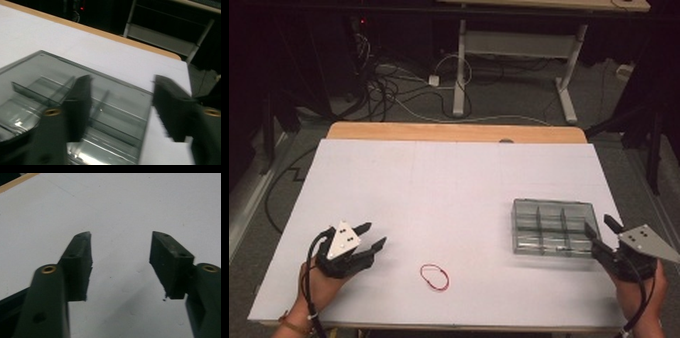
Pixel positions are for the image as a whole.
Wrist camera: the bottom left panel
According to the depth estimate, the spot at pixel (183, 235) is 16.3 cm from the camera.
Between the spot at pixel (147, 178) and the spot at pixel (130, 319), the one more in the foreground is the spot at pixel (130, 319).
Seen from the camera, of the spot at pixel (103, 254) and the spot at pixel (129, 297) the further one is the spot at pixel (103, 254).
